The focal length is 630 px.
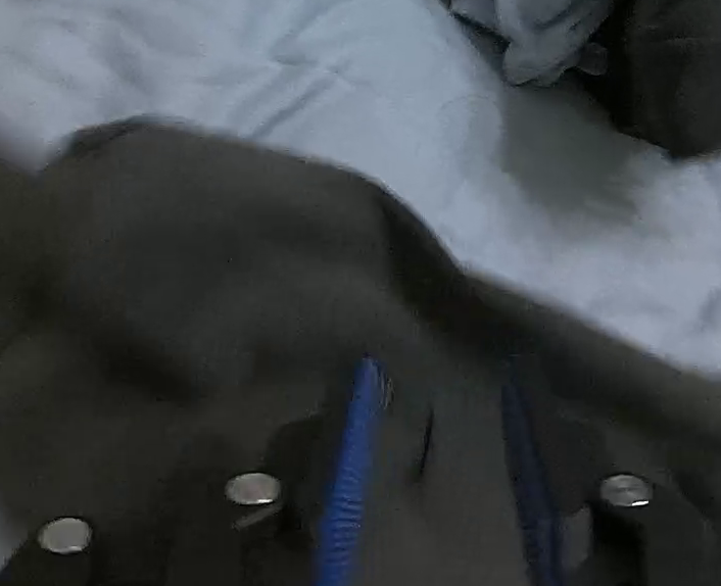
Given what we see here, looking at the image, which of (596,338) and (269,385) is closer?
(269,385)

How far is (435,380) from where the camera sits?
205 millimetres

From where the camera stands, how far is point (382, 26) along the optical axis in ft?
0.822

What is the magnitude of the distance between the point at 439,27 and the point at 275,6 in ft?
0.255

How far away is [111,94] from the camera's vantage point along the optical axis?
19.7 cm

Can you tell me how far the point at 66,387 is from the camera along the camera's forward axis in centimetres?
15.9

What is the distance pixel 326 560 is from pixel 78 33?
196 mm

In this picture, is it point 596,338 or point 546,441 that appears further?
point 596,338

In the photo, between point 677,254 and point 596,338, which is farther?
point 677,254

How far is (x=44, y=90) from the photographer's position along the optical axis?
0.609ft

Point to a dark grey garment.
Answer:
(176, 263)

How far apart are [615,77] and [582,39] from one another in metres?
0.029

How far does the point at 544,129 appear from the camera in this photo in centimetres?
27.1

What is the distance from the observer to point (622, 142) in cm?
28.8

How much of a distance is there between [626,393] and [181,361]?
0.511 ft

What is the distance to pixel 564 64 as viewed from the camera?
274mm

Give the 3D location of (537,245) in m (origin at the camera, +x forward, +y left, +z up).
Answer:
(0.247, -0.072, 0.018)

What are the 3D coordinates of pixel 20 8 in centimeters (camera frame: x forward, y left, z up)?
(18.3, 12.4, 9.4)
